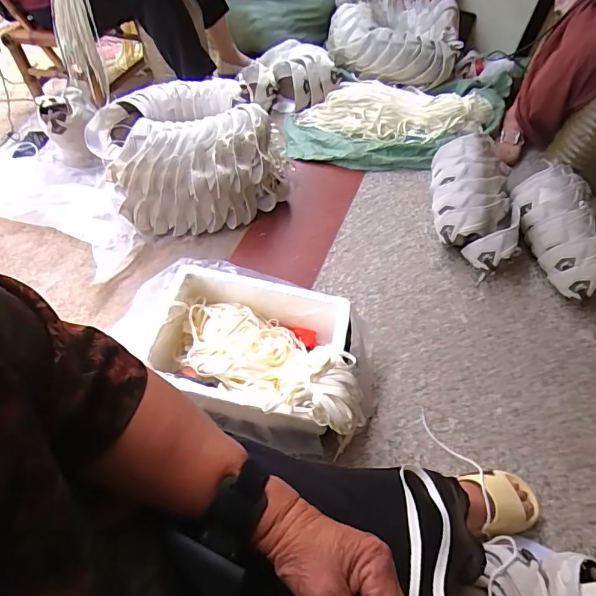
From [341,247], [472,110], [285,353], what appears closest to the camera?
[285,353]

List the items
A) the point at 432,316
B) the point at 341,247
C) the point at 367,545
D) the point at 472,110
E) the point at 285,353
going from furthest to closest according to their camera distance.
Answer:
the point at 472,110
the point at 341,247
the point at 432,316
the point at 285,353
the point at 367,545

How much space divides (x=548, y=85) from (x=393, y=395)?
897 mm

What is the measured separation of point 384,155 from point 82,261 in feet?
2.91

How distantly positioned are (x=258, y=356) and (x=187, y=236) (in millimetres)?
519

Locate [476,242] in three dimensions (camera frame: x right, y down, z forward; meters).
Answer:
(0.421, -0.131, 1.066)

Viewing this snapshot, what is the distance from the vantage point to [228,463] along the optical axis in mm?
332

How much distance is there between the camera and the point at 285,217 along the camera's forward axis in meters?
1.23

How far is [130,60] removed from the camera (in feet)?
6.05

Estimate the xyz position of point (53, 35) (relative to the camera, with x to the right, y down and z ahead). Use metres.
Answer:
(-0.790, -0.847, 1.476)

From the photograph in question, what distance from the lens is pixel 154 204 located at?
1136mm

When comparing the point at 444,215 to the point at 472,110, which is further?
the point at 472,110

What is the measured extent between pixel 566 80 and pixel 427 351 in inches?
30.17

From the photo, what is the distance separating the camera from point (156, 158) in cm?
106.2

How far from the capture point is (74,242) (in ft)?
3.88

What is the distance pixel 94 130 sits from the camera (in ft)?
3.94

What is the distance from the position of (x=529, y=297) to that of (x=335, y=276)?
468 mm

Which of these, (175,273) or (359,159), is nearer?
(175,273)

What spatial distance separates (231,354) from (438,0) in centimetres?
131.6

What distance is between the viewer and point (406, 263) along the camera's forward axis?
3.704ft

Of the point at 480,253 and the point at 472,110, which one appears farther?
the point at 472,110

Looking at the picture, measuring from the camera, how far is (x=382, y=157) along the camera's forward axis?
1329 millimetres

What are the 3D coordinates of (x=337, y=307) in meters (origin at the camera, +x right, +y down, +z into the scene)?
(0.076, 0.019, 0.867)
